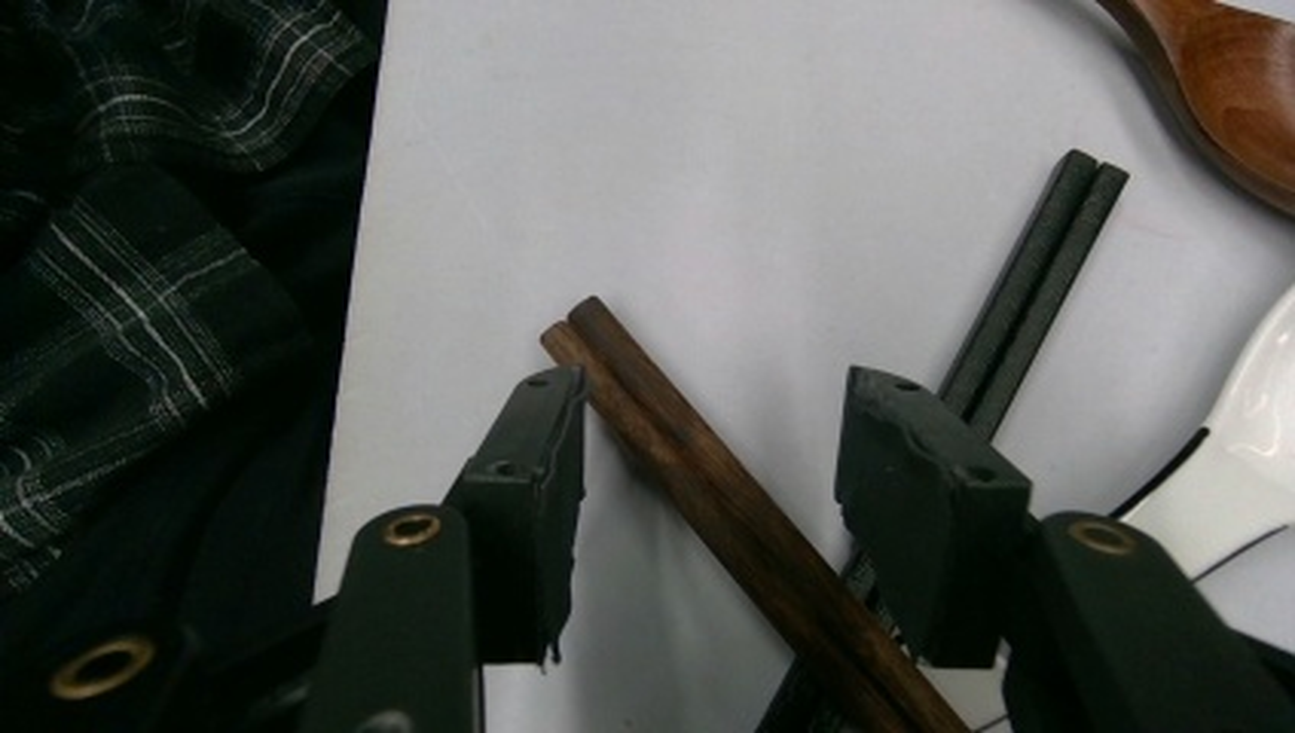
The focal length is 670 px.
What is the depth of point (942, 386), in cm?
12.0
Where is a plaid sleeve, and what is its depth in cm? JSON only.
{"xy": [151, 319], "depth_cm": 19.5}
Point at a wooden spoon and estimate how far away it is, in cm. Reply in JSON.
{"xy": [1217, 50], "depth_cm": 13.2}
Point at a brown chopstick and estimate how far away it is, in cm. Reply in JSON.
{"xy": [887, 697], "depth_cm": 9.7}
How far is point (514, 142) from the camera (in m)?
0.14
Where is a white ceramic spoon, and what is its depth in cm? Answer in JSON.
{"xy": [1220, 505], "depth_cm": 10.3}
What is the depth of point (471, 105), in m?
0.14
